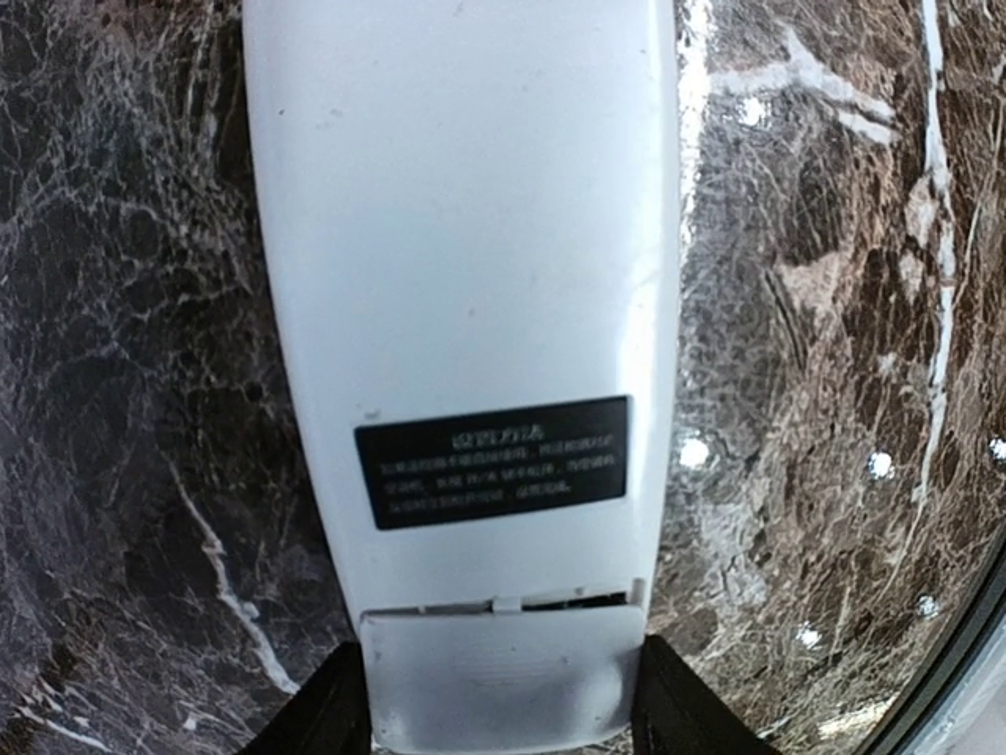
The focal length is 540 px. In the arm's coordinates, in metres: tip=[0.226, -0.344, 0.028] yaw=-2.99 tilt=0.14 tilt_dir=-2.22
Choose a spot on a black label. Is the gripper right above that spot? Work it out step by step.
Black label: pixel (543, 456)
Where the gripper would land: (502, 665)
Offset right in the picture ≈ 0.005 m
Offset up in the picture ≈ 0.047 m
Picture right, in the arm's axes = (cos(yaw), sin(yaw)) = (cos(-2.99), sin(-2.99)) = (-0.989, -0.151)
Picture up, in the arm's axes = (-sin(yaw), cos(yaw)) = (0.151, -0.989)
Move = offset right · picture right + offset up · picture up = 0.005 · (-0.989, -0.151) + 0.047 · (0.151, -0.989) = (0.002, -0.047) m
New position = tip + move = (0.226, -0.344) + (0.002, -0.047) = (0.228, -0.391) m
Length of the move = √(0.002² + (-0.047)²) = 0.047 m
Lined up (within 0.02 m)? 0.047 ≥ 0.02, so no
